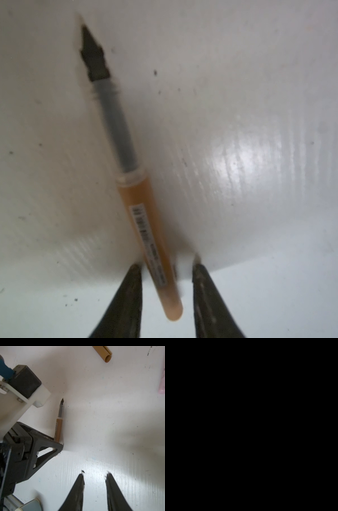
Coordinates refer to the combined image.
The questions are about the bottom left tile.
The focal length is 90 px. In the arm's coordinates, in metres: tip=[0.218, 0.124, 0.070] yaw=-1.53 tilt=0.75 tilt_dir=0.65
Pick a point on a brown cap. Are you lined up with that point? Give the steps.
Brown cap: at (102, 352)
Spot straight below the gripper: (111, 464)
Offset right in the picture ~ -0.008 m
Offset up in the picture ~ 0.178 m
Picture right, in the arm's axes = (cos(yaw), sin(yaw)) = (cos(-1.53), sin(-1.53)) = (0.041, -0.999)
Picture up, in the arm's axes = (-sin(yaw), cos(yaw)) = (0.999, 0.041)
Move = offset right * picture right + offset up * picture up = -0.008 * (0.041, -0.999) + 0.178 * (0.999, 0.041) = (0.177, 0.015) m
Goal = tip + move = (0.218, 0.124) + (0.177, 0.015) = (0.395, 0.139) m
Length of the move = sqrt(0.177**2 + 0.015**2) = 0.178 m
Lined up (within 0.02 m)? 0.178 >= 0.02, so no
